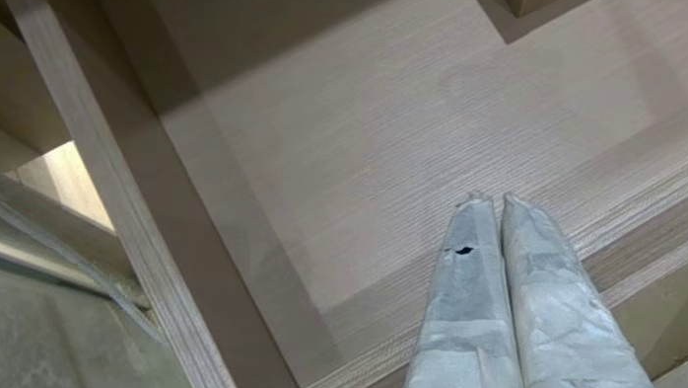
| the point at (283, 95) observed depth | 16.2 in |
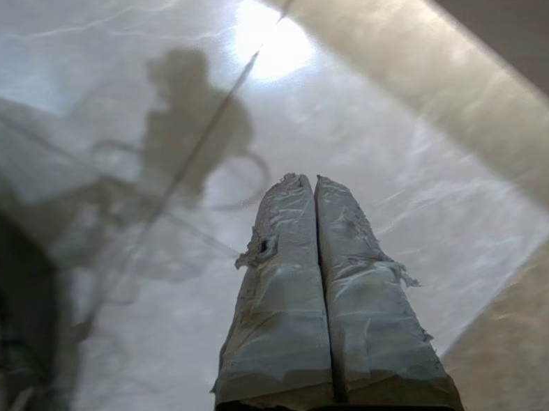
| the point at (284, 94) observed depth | 23.1 in |
